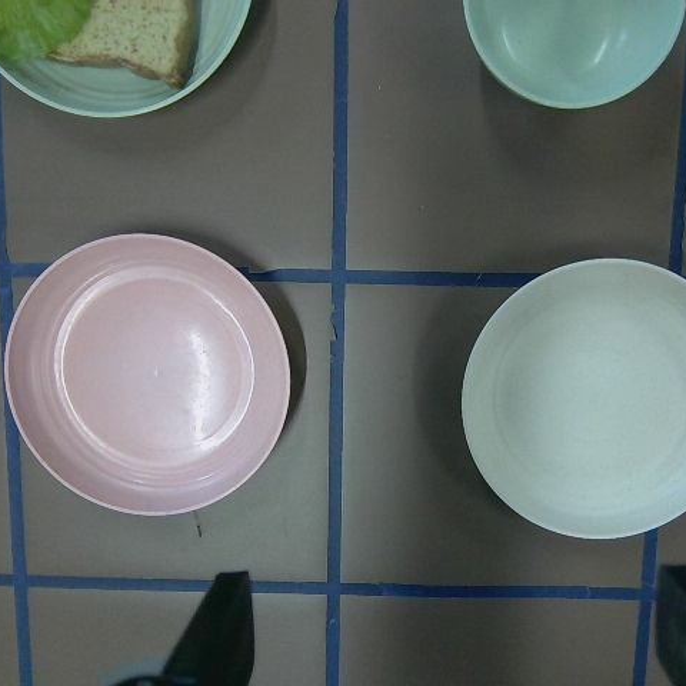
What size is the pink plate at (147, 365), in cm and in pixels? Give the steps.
Actual span ~ 20.6 cm
Edge pixels: (44, 272), (248, 476)
Apparent span = sqrt((248 - 44)**2 + (476 - 272)**2) = 288 px
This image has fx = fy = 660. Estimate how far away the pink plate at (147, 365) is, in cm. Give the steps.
Distance = focal length * actual span / apparent span = 660 * 20.6 / 288 = 47.2 cm
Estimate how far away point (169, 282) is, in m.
0.482
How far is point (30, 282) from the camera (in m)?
0.485
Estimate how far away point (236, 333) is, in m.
0.488
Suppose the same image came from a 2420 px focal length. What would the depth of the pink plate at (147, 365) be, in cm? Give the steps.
Distance = focal length * actual span / apparent span = 2420 * 20.6 / 288 = 173.1 cm
